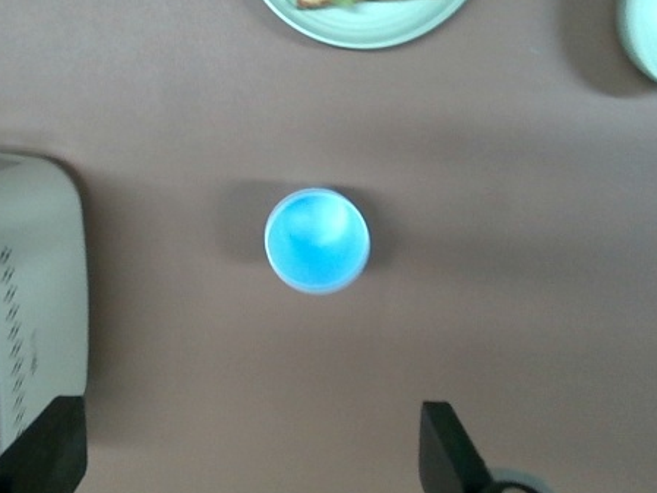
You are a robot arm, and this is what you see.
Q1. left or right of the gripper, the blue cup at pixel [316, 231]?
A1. Right

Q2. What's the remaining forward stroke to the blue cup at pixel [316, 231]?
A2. 0.335 m

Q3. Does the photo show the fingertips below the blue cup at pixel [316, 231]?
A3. Yes

